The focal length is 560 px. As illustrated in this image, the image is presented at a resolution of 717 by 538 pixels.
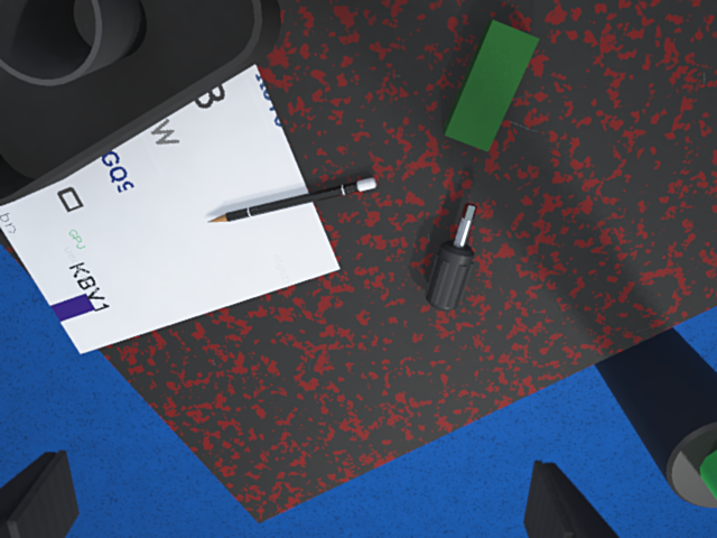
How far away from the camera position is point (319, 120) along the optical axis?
381 millimetres

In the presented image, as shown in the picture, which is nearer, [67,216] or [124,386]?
[67,216]

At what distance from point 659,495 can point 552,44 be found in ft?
5.227

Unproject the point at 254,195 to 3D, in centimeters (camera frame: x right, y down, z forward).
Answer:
(-7.4, -5.3, 40.4)

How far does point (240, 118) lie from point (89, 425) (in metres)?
1.460

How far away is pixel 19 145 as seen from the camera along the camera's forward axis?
0.395 meters

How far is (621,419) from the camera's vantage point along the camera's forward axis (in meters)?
1.467

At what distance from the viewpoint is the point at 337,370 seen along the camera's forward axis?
457 mm

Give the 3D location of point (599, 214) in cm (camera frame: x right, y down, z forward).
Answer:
(17.0, -3.8, 39.6)

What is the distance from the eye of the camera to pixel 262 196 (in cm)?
40.4

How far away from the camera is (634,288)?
0.416m

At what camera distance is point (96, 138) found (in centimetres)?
39.1

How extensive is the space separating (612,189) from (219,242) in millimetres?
283

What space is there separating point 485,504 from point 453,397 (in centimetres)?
130.4

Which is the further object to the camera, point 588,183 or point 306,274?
point 306,274

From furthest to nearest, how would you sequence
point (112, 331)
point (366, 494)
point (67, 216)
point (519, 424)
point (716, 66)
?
1. point (366, 494)
2. point (519, 424)
3. point (112, 331)
4. point (67, 216)
5. point (716, 66)

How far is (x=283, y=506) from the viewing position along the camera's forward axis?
0.516 m
